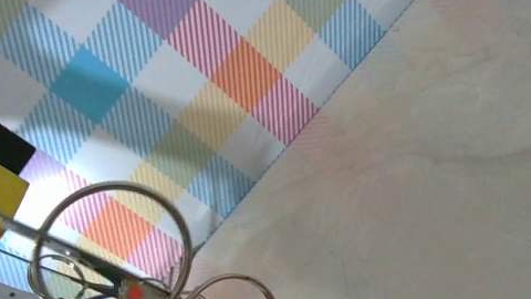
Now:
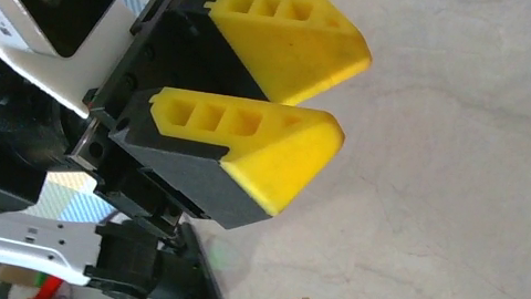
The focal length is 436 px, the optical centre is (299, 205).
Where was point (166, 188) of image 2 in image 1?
moved
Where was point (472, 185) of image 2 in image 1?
[437, 239]
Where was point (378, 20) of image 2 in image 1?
[372, 110]
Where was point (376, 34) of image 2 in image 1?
[368, 122]
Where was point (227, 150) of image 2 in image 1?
moved
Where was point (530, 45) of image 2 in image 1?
[505, 93]
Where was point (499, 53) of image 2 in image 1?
[474, 107]
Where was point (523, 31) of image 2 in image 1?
[498, 83]
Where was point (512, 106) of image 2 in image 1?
[484, 151]
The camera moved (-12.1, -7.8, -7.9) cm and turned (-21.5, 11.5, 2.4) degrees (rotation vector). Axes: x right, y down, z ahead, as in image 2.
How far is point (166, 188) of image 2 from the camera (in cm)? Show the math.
Match in image 1: it moved, so can't triangulate
Estimated depth ~ 17.7 cm
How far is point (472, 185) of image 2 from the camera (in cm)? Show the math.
Match in image 1: (437, 239)
Lens distortion: small
Corrected for the turn = (437, 239) rotated by (21.5, -11.5, -2.4) degrees = (346, 69)
Parallax in x = 346 - 472 = -126 px
Pixels from centre = 346 - 299 = 47 px
Depth = (focal length * move right - pixels from centre * move ahead) / parallax = (436 * (-12.1) - 47 * (-7.9)) / (-126) = (-5275.6 - (-371.3)) / (-126) = -4904.3 / (-126) = 38.9 cm
